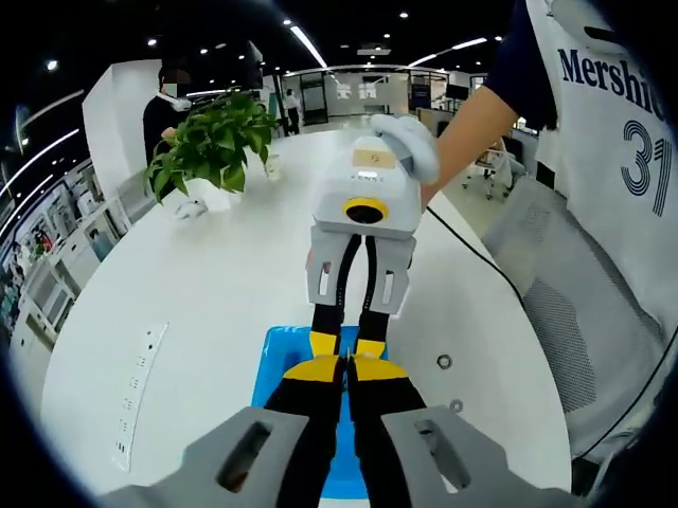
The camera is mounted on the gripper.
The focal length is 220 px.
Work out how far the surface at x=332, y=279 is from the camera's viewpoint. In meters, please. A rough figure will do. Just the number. 0.17
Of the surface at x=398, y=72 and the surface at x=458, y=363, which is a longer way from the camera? surface at x=398, y=72
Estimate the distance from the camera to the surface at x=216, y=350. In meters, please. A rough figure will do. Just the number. 0.25
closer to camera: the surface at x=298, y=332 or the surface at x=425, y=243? surface at x=298, y=332
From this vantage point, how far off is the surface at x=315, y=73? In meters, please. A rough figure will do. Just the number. 4.58
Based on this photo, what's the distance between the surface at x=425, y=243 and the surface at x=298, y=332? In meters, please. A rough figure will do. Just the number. 0.28
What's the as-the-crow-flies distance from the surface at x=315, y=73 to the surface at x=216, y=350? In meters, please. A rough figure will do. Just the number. 6.70
